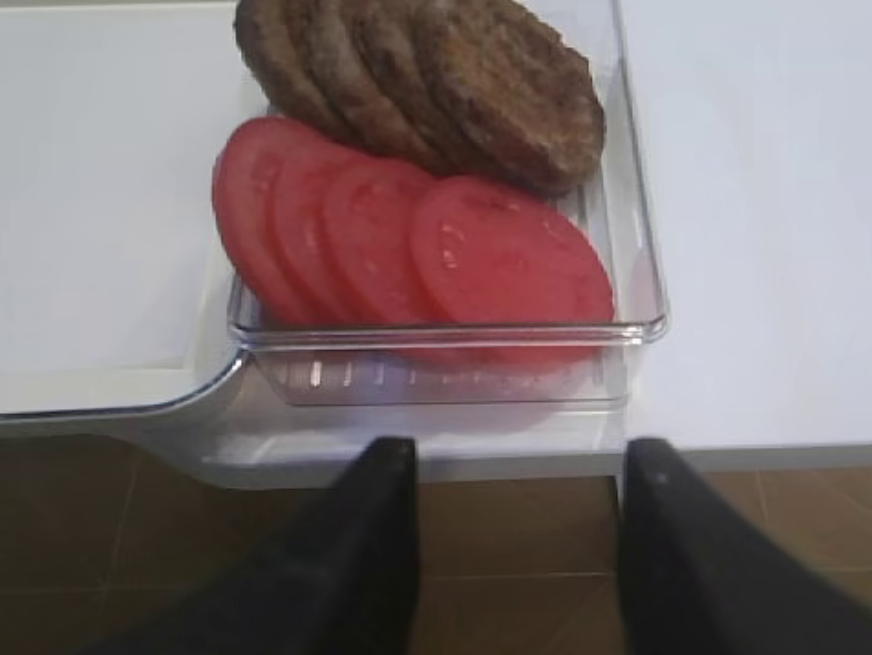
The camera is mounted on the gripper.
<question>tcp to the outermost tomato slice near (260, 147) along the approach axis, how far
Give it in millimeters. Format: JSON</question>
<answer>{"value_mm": 185}</answer>
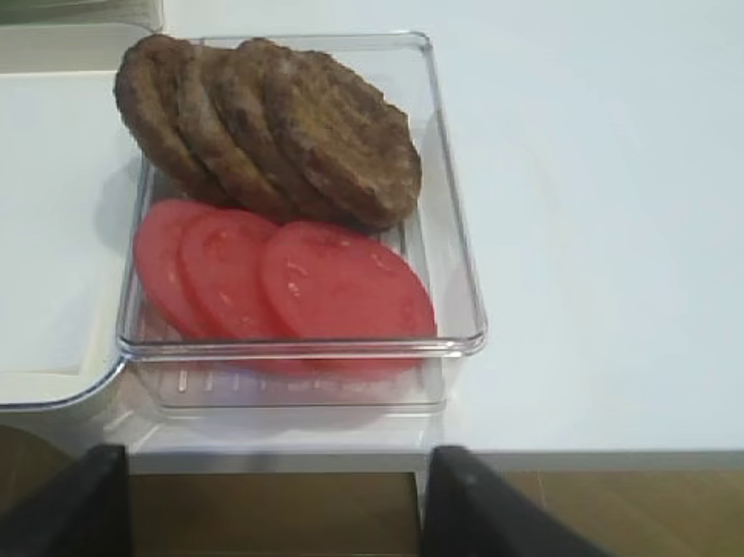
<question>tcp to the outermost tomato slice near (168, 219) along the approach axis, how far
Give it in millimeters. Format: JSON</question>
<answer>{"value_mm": 189}</answer>
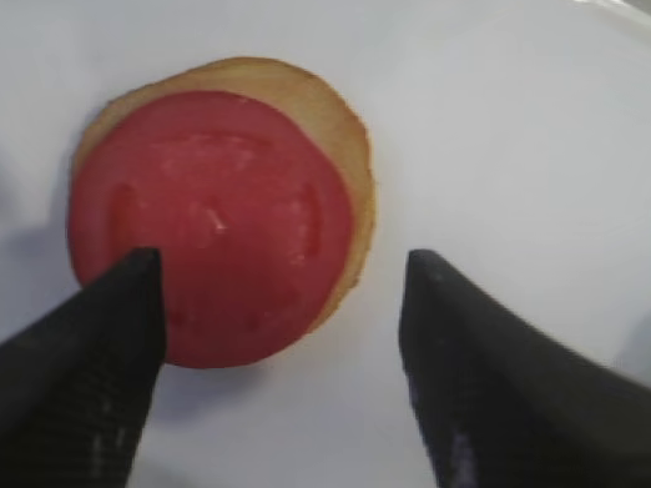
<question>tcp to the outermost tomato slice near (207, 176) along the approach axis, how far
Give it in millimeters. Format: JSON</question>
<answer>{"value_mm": 55}</answer>
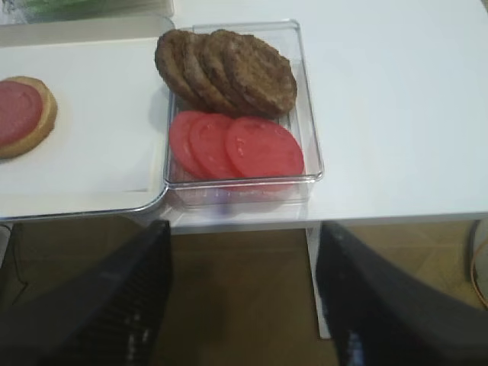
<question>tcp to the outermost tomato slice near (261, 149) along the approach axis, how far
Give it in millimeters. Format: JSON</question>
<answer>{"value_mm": 221}</answer>
